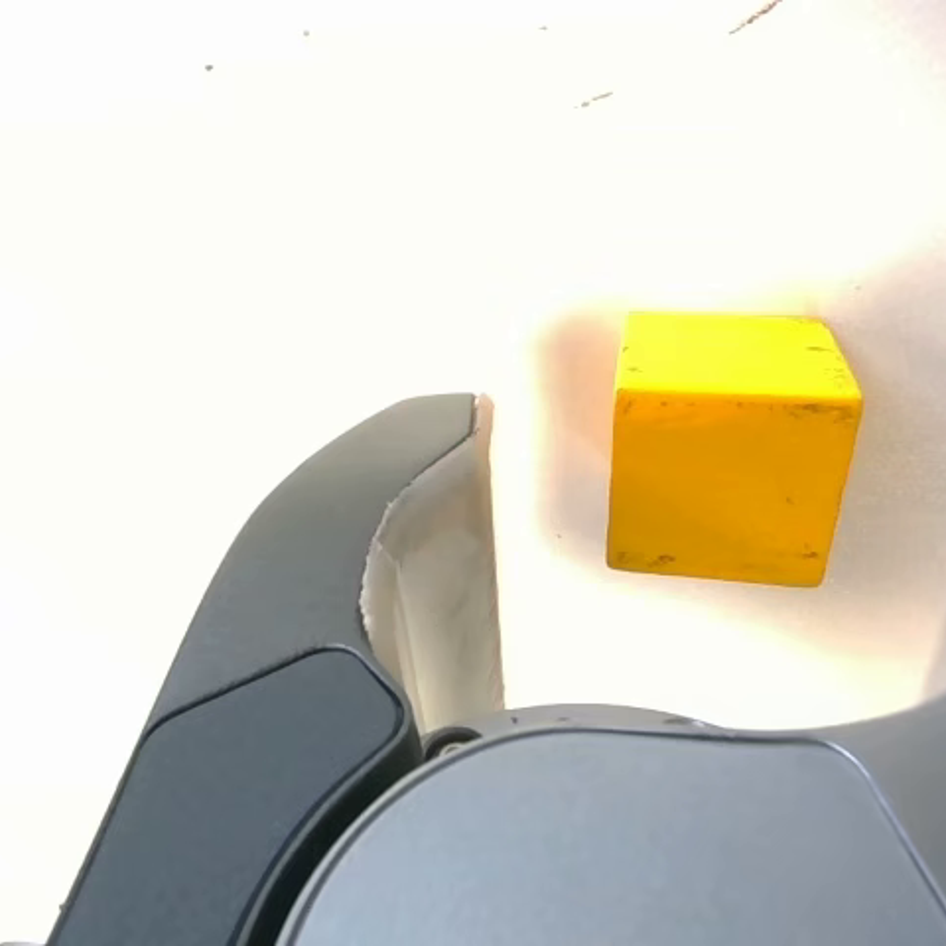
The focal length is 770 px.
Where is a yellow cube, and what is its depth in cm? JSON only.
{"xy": [738, 408], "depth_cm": 12.0}
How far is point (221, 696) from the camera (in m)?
0.071
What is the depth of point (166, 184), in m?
0.168
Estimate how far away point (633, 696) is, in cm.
21.3
